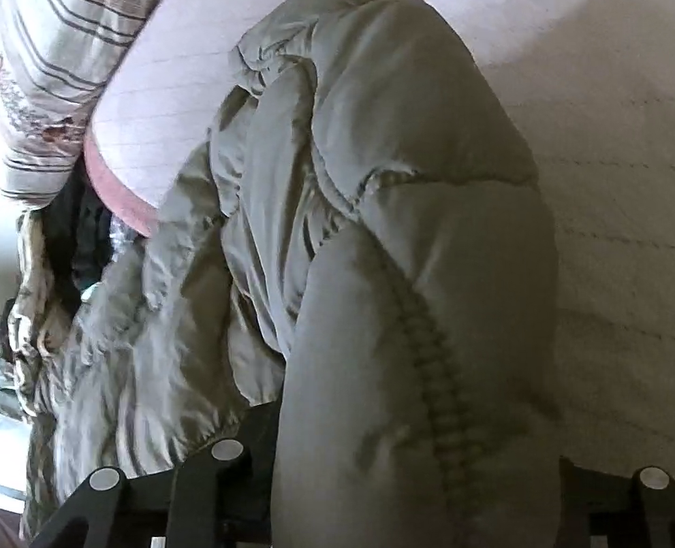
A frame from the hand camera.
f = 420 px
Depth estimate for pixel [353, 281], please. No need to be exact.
3 inches.
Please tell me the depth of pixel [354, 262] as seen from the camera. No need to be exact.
3 inches.
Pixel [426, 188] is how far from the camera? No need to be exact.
3 inches.
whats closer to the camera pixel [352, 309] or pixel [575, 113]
Pixel [352, 309].
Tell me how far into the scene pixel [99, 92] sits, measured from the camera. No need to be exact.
20 inches.
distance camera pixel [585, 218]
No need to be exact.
6 inches.
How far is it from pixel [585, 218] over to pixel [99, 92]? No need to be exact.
25 inches.
